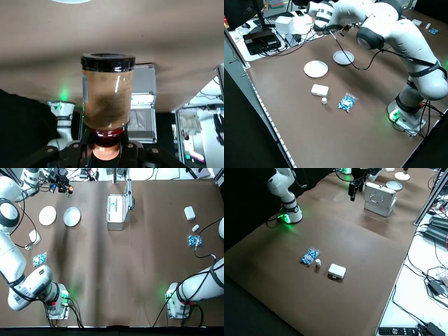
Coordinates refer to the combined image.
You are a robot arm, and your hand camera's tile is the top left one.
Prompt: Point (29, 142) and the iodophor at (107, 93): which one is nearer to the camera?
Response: The iodophor at (107, 93), it seems.

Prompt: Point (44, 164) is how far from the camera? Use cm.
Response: 9.5 centimeters, roughly.

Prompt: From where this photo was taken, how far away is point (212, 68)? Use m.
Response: Roughly 0.545 meters from the viewpoint.

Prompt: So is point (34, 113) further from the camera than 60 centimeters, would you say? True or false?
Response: True

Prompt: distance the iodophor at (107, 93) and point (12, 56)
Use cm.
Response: It's about 52.1 centimeters.

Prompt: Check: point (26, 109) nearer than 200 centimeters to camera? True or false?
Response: True

